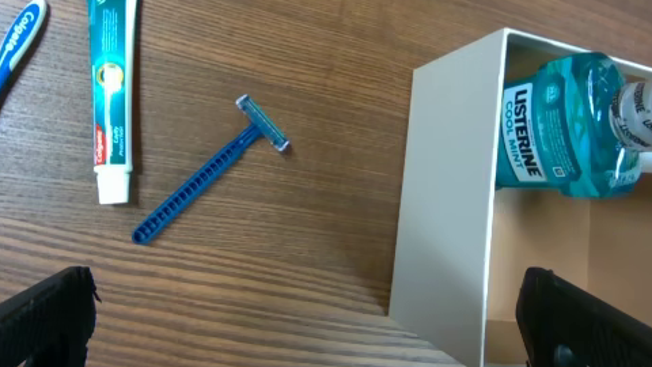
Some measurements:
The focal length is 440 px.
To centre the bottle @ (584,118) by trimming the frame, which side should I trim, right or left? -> left
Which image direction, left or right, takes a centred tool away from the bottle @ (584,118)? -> left
